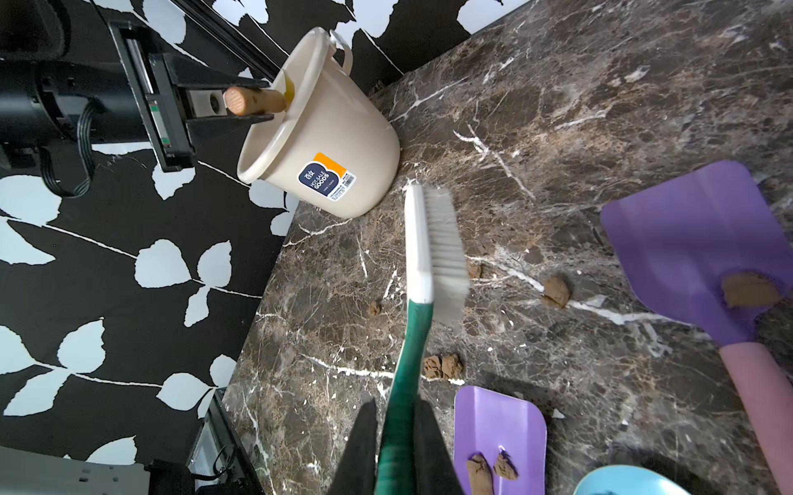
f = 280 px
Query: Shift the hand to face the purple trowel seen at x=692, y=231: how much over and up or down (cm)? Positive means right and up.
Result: +19.0, +2.1
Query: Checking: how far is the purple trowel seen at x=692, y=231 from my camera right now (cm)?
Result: 17.7
